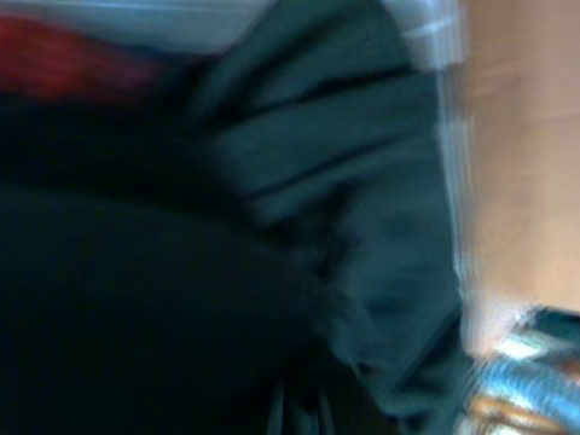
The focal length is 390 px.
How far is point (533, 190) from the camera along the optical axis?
71.1 centimetres

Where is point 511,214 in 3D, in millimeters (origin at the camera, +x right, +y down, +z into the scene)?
(376, -5, 661)

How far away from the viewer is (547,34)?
67.4 centimetres

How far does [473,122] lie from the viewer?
54.1 centimetres

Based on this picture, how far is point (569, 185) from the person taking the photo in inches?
30.29

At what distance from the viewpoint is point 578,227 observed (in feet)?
2.585

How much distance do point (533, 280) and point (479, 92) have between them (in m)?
0.429

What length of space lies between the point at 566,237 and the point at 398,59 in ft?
2.704

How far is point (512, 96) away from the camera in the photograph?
2.028 feet

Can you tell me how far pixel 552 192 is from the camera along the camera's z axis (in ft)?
2.618

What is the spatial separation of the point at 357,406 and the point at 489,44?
2.055 ft

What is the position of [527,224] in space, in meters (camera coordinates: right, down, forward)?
(0.433, 0.012, 0.709)

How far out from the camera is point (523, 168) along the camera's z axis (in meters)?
0.673

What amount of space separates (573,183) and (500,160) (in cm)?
27.4

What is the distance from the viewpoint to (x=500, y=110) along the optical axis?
59.4 cm

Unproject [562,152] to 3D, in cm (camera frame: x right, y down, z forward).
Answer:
(53.1, -12.6, 75.6)
